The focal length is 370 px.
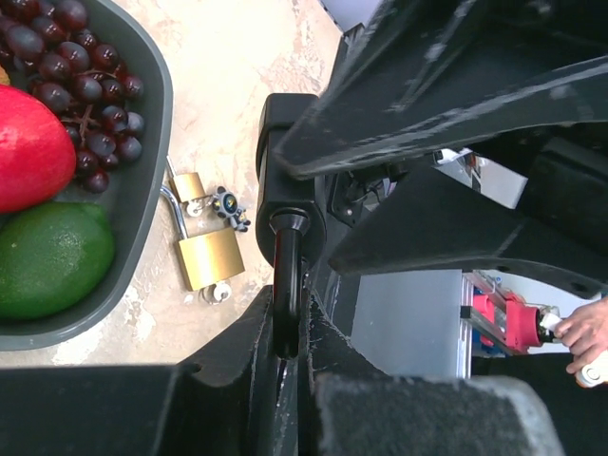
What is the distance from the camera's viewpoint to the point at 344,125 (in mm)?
108

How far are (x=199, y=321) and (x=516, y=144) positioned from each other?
0.317 meters

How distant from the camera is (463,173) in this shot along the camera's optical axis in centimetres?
97.4

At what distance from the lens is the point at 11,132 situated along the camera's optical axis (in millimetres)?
210

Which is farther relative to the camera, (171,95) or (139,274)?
(139,274)

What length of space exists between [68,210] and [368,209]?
448mm

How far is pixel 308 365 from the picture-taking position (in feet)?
0.236

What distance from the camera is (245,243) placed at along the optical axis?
42.4cm

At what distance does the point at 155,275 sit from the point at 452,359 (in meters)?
0.674

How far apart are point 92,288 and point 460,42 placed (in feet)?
0.861

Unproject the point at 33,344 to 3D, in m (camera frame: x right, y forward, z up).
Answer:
(-0.163, 0.216, -0.067)

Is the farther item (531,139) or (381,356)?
(381,356)

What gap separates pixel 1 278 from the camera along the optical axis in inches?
8.53

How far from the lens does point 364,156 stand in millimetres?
104

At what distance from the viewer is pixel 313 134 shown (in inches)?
4.36

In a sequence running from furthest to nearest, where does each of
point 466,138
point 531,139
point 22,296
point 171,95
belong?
point 171,95
point 22,296
point 531,139
point 466,138

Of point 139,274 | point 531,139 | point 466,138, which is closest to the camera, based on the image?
point 466,138

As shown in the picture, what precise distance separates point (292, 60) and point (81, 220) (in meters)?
0.394

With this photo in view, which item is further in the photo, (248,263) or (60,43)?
(248,263)

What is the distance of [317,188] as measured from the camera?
0.392ft

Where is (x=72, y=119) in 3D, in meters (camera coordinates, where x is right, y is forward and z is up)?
(-0.179, 0.276, 0.084)

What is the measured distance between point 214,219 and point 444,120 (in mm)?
330

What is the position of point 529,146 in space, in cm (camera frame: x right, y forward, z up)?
(8.6, 14.4, 3.3)
